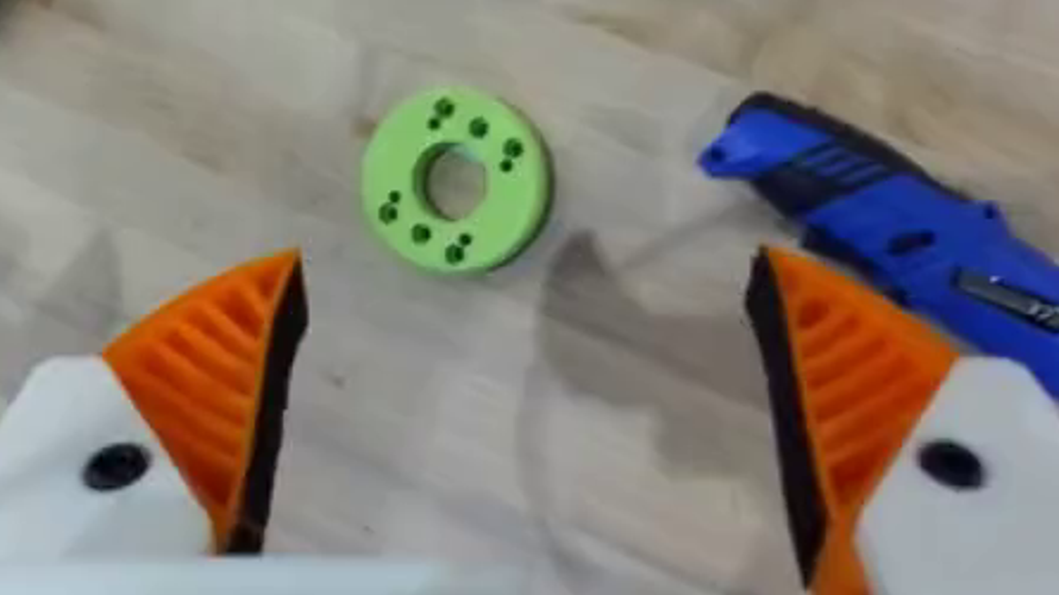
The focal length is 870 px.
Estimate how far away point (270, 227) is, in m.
0.450
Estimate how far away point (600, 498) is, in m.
0.415
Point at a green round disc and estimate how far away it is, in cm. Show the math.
Location: (450, 117)
Opposite edges: (362, 180), (550, 180)
Apparent size = 550 - 362 = 188 px
Real size ~ 9.0 cm
Distance from the camera = focal length * real size / apparent size = 870 * 9.0 / 188 = 41.6 cm
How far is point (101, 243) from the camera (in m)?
0.472
